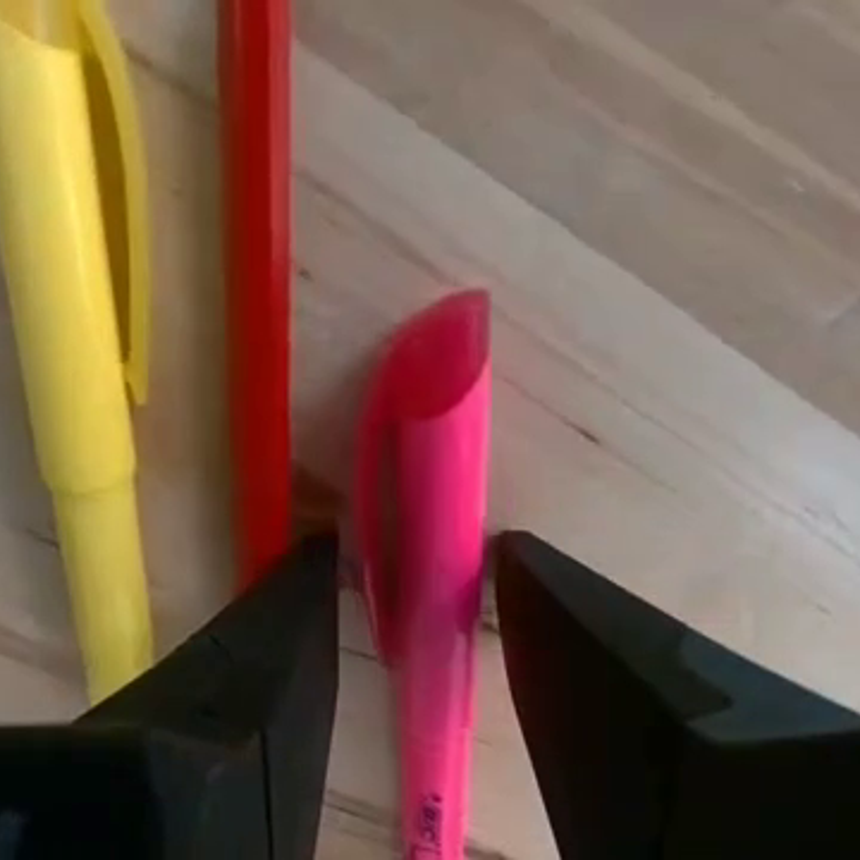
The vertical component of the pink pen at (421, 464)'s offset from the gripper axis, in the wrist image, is 2 centimeters up.
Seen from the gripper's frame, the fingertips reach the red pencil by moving 2 centimeters left, 4 centimeters up and 0 centimeters back.
